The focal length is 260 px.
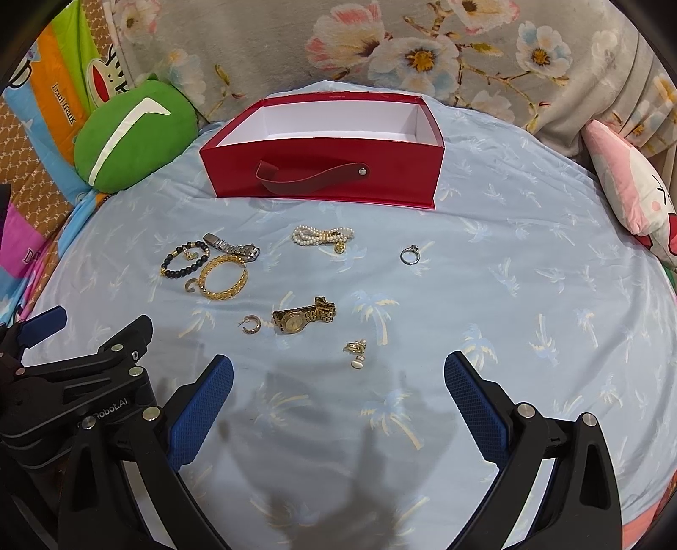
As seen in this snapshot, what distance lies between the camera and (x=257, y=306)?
24.4 centimetres

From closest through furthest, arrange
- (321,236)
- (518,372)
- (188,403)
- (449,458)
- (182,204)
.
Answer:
(188,403) < (449,458) < (518,372) < (321,236) < (182,204)

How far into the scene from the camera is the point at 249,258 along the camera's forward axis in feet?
0.914

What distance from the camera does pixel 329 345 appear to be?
218 millimetres

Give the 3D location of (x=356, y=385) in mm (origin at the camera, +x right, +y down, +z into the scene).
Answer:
(13, 79, 195)

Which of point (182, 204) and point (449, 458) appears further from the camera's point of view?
point (182, 204)

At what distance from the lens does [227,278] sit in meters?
0.266

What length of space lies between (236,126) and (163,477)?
48.0 cm

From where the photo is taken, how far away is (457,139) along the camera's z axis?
1.460 feet

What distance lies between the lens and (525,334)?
20.8 cm

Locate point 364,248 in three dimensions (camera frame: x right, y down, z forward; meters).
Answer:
(0.026, -0.039, 0.282)

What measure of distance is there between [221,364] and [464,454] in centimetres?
18.2

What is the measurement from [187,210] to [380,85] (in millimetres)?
514

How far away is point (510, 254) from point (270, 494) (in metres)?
0.348

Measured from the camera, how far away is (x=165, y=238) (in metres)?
0.319

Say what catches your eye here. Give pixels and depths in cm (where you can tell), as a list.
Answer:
- drop earring (359,351): 21.2 cm
- green cushion (136,136)
- pearl bracelet (322,236)
- gold bangle (223,277)
- pink plush (631,191)
- gold watch (303,317): 22.4 cm

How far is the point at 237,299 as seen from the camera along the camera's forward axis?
249mm

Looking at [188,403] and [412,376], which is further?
[412,376]
